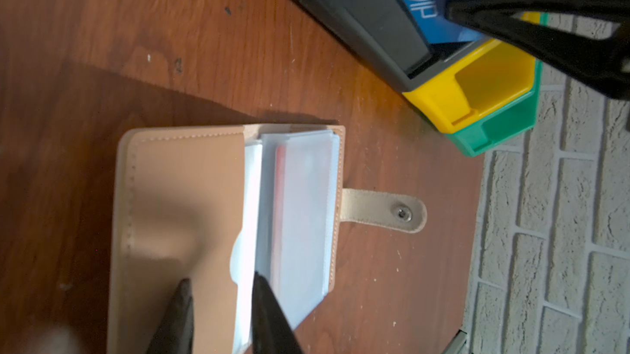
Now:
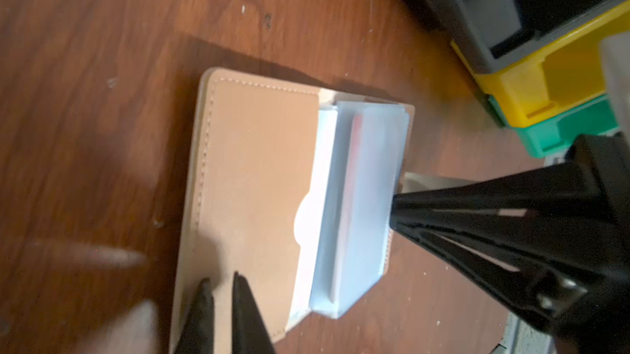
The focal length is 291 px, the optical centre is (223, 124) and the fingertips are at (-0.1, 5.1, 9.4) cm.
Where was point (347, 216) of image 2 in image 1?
[279, 246]
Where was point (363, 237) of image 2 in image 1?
[300, 262]
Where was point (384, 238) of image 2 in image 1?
[325, 257]
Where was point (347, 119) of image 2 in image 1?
[271, 151]
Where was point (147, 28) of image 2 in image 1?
[36, 90]
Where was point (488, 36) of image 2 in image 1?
[400, 61]
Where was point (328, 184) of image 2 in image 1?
[259, 217]
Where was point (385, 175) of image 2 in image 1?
[316, 198]
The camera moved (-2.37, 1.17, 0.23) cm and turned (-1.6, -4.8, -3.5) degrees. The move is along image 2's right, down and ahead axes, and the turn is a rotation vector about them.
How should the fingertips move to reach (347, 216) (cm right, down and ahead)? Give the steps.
Match in image 1: (279, 246)
Lens distortion: small
With the camera's turn undone = (279, 246) rotated by (1.6, 4.8, 3.5) degrees = (297, 243)
Disparity in x = 297 - 347 = -50 px
Pixels from centre = 297 - 223 = 74 px
Depth = (focal length * move right - pixels from centre * move ahead) / disparity = (291 * (-2.37) - 74 * 0.23) / (-50) = (-689.67 - 17.02) / (-50) = -706.69 / (-50) = 14.1 cm
Right of the camera: about 6.0 cm
Down from the camera: about 4.2 cm
From the fingertips = (right, down, depth) - fingertips = (6.0, 4.2, 14.1) - (-0.1, 5.1, 9.4) = (6.1, -0.9, 4.7) cm
Between the fingers? no
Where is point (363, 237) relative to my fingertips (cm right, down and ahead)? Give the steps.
Match in image 1: (300, 262)
Lens distortion: small
With the camera's turn undone = (300, 262) rotated by (1.6, 4.8, 3.5) degrees = (317, 261)
Disparity in x = 317 - 363 = -46 px
Pixels from centre = 317 - 223 = 94 px
Depth = (focal length * move right - pixels from centre * move ahead) / disparity = (291 * (-2.37) - 94 * 0.23) / (-46) = (-689.67 - 21.62) / (-46) = -711.29 / (-46) = 15.5 cm
Right of the camera: about 7.5 cm
Down from the camera: about 5.6 cm
From the fingertips = (right, down, depth) - fingertips = (7.5, 5.6, 15.5) - (-0.1, 5.1, 9.4) = (7.6, 0.5, 6.1) cm
Between the fingers? no
